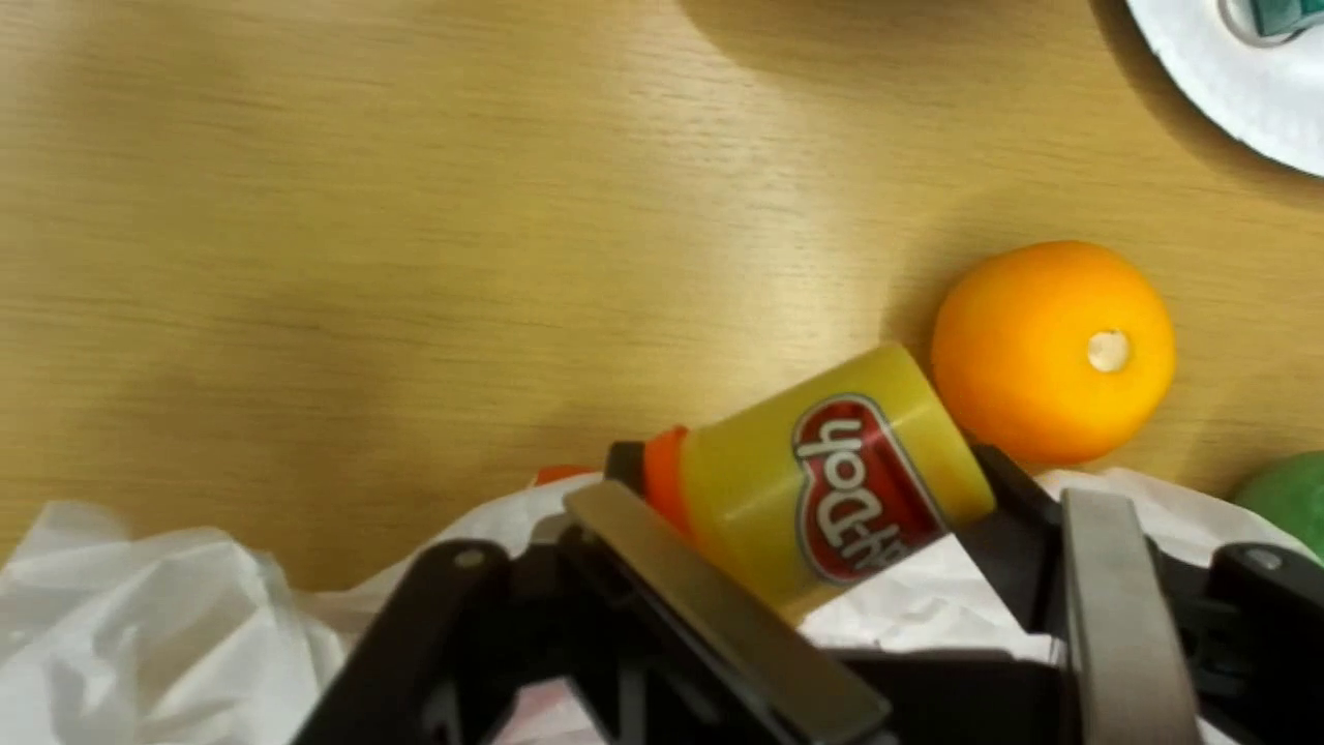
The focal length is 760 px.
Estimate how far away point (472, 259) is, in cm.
26.3
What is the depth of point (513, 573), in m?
0.12
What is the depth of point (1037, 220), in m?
0.29
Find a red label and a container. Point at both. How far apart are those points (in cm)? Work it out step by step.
Red label: at (866, 489), depth ≈ 13.4 cm
Container: at (817, 482), depth ≈ 13.6 cm
Difference across the image ≈ 0.8 cm
Depth difference = 13.6 - 13.4 = 0.2 cm
Straight-line distance = sqrt(difference across the image^2 + depth difference^2) = sqrt(0.8^2 + 0.2^2) = 0.8 cm
